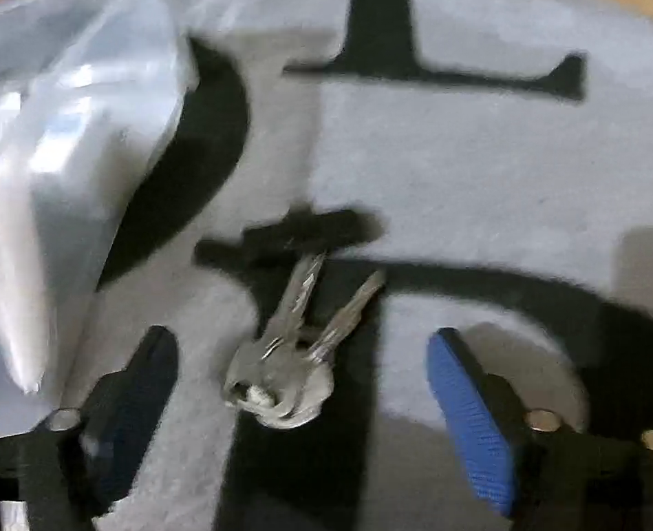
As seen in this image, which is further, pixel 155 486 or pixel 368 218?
pixel 368 218

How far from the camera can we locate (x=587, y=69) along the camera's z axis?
192 mm

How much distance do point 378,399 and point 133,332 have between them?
0.086m

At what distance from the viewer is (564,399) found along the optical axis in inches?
4.51

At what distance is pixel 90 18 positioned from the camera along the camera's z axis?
0.537 ft

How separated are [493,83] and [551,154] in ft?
0.171

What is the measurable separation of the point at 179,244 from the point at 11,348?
7.5cm

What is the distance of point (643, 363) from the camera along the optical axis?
4.54 inches

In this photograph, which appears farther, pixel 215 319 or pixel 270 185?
pixel 270 185

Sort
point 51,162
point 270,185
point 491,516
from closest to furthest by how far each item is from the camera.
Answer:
point 491,516 < point 51,162 < point 270,185

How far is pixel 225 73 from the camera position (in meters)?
0.205

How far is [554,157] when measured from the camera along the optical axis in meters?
0.163

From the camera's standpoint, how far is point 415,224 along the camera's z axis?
0.152 m

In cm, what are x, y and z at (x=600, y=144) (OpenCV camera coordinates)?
(13.1, -5.4, 16.5)

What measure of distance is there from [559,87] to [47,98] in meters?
0.230

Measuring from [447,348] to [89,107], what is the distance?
219mm

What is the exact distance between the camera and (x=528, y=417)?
0.250 feet

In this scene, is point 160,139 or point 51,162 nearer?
point 51,162

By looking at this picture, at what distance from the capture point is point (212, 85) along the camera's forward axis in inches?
7.89

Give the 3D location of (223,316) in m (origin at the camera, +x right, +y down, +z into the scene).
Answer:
(-0.034, 0.017, 0.139)

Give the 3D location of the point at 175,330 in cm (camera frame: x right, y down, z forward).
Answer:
(-5.1, 2.3, 13.7)

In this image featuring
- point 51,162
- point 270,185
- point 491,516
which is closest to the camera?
point 491,516

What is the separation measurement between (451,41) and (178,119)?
6.13 inches
